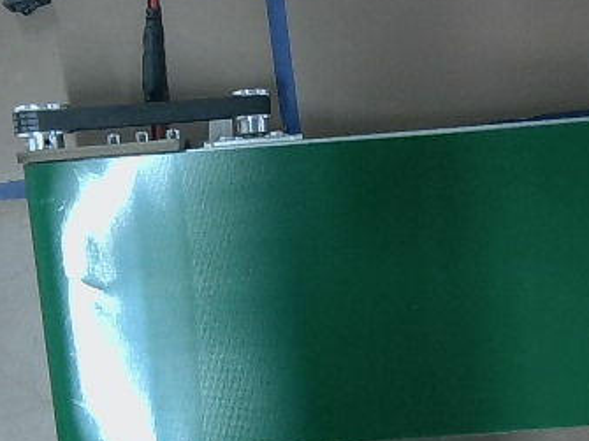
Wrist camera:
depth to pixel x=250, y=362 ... 39 centimetres
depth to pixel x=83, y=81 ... 45 centimetres
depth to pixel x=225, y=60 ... 45 centimetres
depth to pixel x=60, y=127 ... 38 centimetres
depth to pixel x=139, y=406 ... 39 centimetres
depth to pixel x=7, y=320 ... 46 centimetres
